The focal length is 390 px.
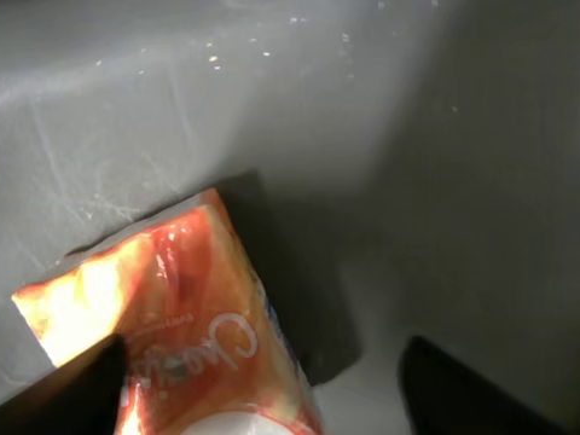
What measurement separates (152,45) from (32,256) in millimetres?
70

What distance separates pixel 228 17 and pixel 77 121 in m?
0.049

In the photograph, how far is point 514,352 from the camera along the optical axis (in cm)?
13.4

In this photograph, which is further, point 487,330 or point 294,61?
point 487,330

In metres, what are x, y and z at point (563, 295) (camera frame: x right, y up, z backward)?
(0.088, -0.025, -0.132)

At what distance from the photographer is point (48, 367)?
116mm

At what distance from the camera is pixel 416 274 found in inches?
4.90

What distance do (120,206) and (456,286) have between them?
4.14 inches

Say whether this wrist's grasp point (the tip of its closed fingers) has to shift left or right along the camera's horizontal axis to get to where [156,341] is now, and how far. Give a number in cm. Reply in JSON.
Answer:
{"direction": "left", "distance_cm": 2.3}

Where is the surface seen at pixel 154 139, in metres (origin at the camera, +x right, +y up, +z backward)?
(-0.038, 0.022, -0.106)

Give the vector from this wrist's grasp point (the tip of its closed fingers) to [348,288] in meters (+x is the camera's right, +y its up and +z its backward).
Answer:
(0.026, 0.012, -0.028)

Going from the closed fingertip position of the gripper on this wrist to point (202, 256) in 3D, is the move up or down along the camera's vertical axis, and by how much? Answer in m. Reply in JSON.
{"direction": "up", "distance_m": 0.025}

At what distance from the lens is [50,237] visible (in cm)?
10.8

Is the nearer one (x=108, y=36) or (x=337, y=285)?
(x=108, y=36)

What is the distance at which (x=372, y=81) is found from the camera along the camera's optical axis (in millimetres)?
111

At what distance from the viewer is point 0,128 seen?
0.329 feet

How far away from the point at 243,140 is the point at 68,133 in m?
0.048

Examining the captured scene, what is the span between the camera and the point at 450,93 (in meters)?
0.114

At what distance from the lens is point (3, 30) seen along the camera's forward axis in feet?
0.302

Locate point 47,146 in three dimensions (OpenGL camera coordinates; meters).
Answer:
(-0.067, 0.020, -0.103)

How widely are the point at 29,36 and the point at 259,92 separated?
0.060 meters

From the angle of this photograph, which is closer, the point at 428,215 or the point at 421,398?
the point at 421,398

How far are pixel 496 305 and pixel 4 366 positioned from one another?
157 mm

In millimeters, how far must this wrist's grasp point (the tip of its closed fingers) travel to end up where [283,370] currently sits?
7

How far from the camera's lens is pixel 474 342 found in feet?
0.433
